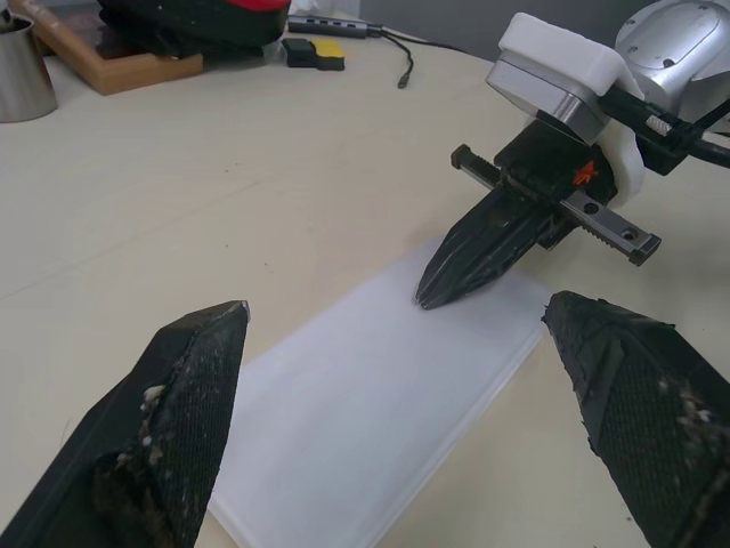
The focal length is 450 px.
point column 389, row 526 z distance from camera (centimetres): 17.2
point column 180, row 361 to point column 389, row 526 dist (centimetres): 13.8
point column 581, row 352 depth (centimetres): 8.9
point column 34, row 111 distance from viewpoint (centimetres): 39.3
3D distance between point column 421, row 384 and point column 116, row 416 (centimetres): 17.6
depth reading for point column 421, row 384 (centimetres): 22.1
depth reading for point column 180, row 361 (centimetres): 6.8
